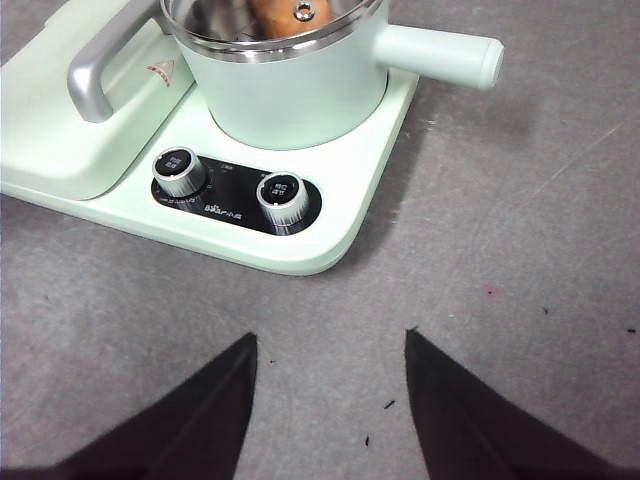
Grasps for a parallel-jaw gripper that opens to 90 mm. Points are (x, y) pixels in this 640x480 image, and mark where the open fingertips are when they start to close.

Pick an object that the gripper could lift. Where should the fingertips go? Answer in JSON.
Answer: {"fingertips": [[247, 214], [321, 191]]}

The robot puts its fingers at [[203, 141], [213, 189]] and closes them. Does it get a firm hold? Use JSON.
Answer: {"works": false, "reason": "slips"}

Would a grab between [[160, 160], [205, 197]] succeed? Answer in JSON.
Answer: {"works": true}

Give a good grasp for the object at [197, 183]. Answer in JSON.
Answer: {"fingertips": [[148, 182], [217, 179]]}

